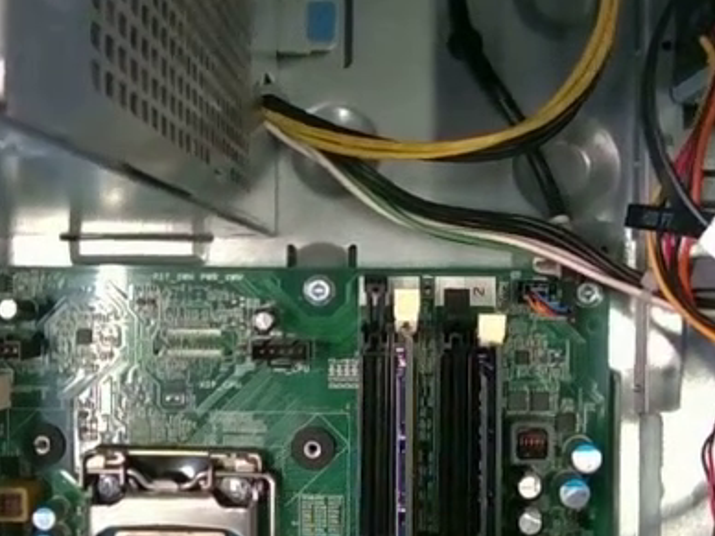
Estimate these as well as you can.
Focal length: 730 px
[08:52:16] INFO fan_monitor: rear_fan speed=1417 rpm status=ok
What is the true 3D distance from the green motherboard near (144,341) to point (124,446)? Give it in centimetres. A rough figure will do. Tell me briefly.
~3 centimeters
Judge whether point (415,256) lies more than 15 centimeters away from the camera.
yes
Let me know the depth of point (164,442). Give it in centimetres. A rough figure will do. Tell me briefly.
Looks like 20 centimeters.
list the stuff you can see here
motherboard, memory slots, cpu socket, wires, capacitors, vented metal box, metal case
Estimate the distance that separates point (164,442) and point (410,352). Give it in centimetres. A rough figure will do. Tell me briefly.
Just about 7 centimeters.
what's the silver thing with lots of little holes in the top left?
it's a metal box with vent holes that looks like the computer's power supply.
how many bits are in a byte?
eight
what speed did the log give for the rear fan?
1417 rpm
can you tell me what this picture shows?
it's a view inside an open desktop computer case, with a green circuit board below and bundles of colored wires running above it.
